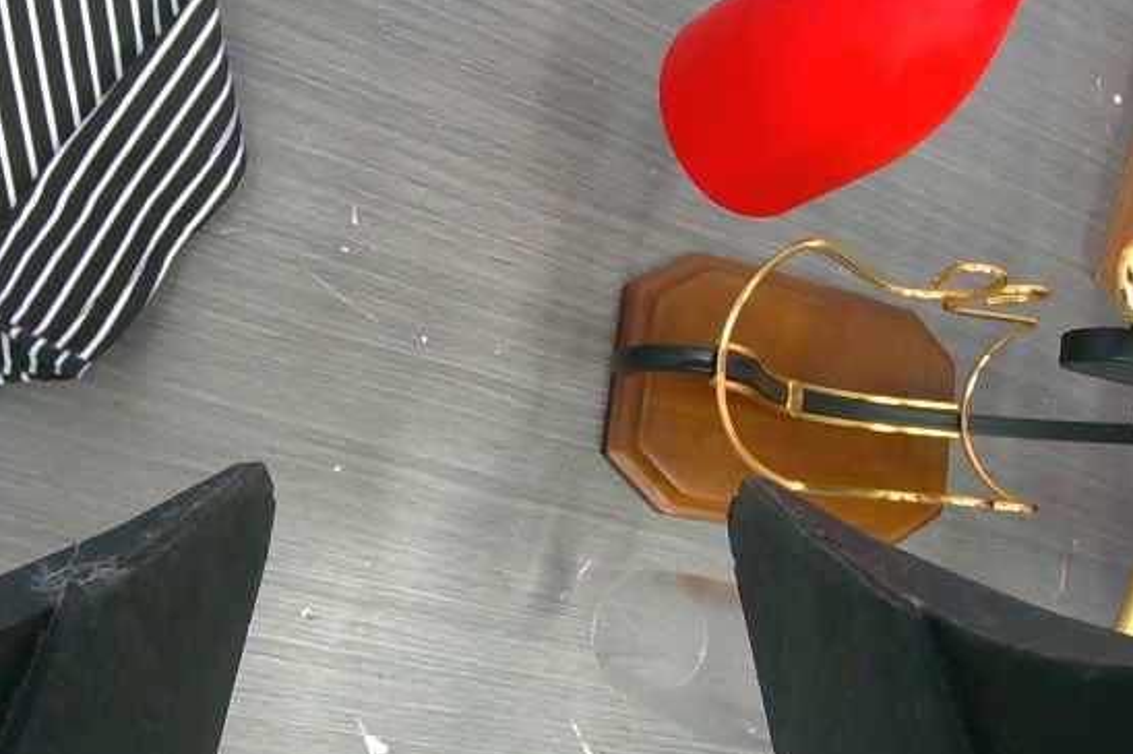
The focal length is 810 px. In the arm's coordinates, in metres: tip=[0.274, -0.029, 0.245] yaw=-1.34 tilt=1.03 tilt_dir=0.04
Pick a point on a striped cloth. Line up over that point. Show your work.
Striped cloth: pixel (36, 120)
Spot straight below the gripper: (348, 485)
Offset right in the picture ≈ -0.132 m
Offset up in the picture ≈ 0.143 m
Picture right, in the arm's axes = (cos(yaw), sin(yaw)) = (cos(-1.34), sin(-1.34)) = (0.229, -0.973)
Picture up, in the arm's axes = (-sin(yaw), cos(yaw)) = (0.973, 0.229)
Move = offset right × picture right + offset up × picture up = -0.132 × (0.229, -0.973) + 0.143 × (0.973, 0.229) = (0.109, 0.161) m
Target = tip + move = (0.274, -0.029) + (0.109, 0.161) = (0.383, 0.132) m
Distance to move = √(0.109² + 0.161²) = 0.194 m
Lined up already (within 0.02 m)? 0.194 ≥ 0.02, so no
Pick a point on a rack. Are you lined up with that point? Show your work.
Rack: pixel (780, 395)
Spot straight below the gripper: (348, 485)
Offset right in the picture ≈ 0.201 m
Offset up in the picture ≈ 0.045 m
Picture right, in the arm's axes = (cos(yaw), sin(yaw)) = (cos(-1.34), sin(-1.34)) = (0.229, -0.973)
Picture up, in the arm's axes = (-sin(yaw), cos(yaw)) = (0.973, 0.229)
Move = offset right × picture right + offset up × picture up = 0.201 × (0.229, -0.973) + 0.045 × (0.973, 0.229) = (0.090, -0.185) m
Target = tip + move = (0.274, -0.029) + (0.090, -0.185) = (0.364, -0.214) m
Distance to move = √(0.090² + (-0.185)²) = 0.206 m
Lined up (within 0.02 m)? 0.206 ≥ 0.02, so no
